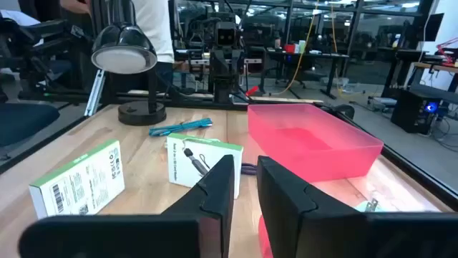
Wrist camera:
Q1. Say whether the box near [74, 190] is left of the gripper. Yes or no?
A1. yes

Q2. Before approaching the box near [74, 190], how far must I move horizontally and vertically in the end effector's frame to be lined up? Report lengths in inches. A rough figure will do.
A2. left 7, down 4

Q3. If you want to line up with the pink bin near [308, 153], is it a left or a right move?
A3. right

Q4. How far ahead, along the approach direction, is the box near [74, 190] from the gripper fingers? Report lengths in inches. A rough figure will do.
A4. 5

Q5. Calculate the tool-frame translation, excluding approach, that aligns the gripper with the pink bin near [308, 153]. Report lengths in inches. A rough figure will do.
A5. right 5, down 4

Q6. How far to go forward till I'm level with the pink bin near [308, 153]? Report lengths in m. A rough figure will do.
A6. 0.24

